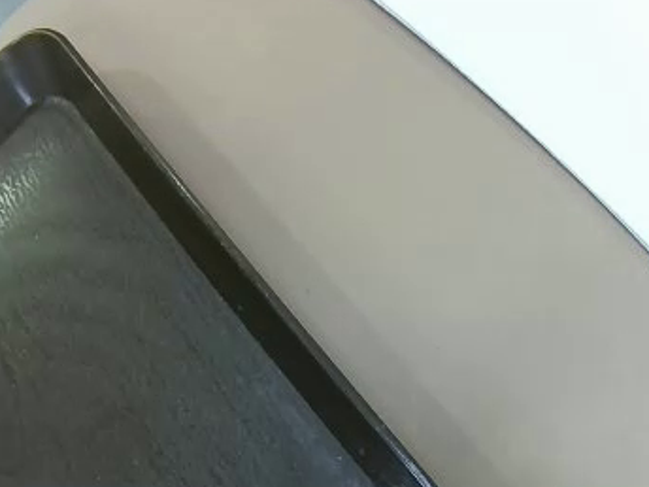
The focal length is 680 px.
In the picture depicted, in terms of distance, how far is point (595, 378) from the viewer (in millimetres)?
227

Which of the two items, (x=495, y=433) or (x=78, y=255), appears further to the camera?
(x=78, y=255)

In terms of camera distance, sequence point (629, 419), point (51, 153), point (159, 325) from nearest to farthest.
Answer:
point (629, 419)
point (159, 325)
point (51, 153)

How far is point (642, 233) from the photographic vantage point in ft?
0.78

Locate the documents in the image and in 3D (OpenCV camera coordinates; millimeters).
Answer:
(627, 61), at (123, -77, 254)

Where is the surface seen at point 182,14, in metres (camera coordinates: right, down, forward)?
(-0.064, -0.105, 0.294)

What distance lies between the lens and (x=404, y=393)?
0.24 metres

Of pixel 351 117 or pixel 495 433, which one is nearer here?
pixel 495 433

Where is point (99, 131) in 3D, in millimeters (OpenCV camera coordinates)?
(-97, -50, 281)

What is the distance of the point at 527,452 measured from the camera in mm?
225

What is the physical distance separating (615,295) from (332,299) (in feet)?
0.34

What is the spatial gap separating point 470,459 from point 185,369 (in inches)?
4.31

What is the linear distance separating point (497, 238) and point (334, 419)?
0.09 m

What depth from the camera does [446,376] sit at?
236mm

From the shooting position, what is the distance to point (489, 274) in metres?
0.24

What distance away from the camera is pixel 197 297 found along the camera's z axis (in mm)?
254

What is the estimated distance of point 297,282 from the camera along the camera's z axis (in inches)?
10.01

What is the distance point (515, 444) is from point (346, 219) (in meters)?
0.10
